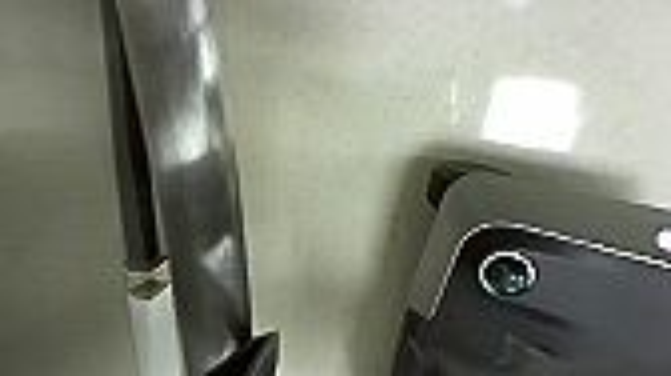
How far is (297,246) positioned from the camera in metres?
0.792

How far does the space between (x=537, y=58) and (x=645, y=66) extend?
15.1 cm

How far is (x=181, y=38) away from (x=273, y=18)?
41.4cm

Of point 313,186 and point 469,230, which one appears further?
point 313,186

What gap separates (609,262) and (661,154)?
0.353 m

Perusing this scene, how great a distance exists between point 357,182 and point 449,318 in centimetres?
33.5

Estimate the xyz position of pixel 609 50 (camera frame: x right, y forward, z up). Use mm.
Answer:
(419, 549, 211)

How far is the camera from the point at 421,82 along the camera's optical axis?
0.627 meters

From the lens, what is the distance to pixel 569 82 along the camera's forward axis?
1.883 feet

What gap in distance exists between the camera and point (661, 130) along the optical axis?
0.562 m

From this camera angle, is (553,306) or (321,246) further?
(321,246)

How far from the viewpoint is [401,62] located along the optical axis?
2.050 feet

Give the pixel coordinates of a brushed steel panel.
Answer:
(189, 190)

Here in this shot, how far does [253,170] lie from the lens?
76.4 cm

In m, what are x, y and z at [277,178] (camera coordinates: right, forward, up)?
(-0.119, 0.754, 0.021)

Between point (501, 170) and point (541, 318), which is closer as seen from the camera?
point (541, 318)

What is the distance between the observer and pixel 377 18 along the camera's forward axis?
2.012 feet

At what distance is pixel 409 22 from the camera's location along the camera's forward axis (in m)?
0.603
